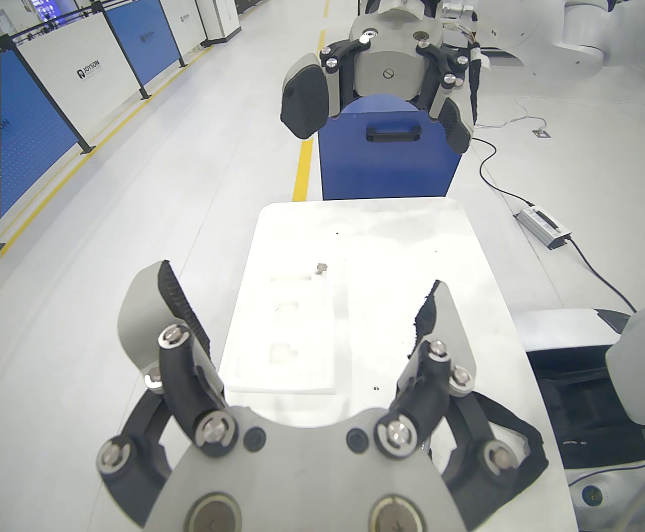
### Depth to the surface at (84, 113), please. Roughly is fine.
8 feet

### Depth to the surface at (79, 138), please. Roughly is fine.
8 feet

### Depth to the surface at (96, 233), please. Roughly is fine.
6 feet

